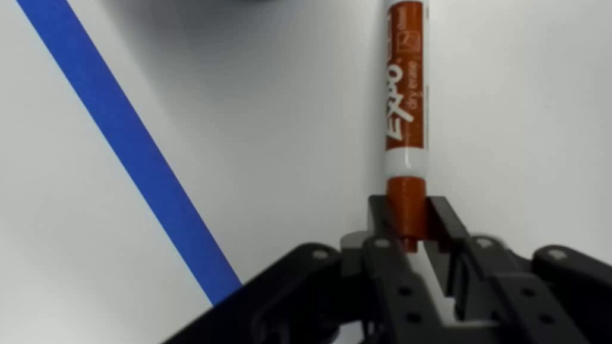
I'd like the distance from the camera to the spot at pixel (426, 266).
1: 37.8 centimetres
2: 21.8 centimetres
2
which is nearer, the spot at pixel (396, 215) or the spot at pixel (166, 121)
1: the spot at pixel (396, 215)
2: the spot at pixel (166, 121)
1
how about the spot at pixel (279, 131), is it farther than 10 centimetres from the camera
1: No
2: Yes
2
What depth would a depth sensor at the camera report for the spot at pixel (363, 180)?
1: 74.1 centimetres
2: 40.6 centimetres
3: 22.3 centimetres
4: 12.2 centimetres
3
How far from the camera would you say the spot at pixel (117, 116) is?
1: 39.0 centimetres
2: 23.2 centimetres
2
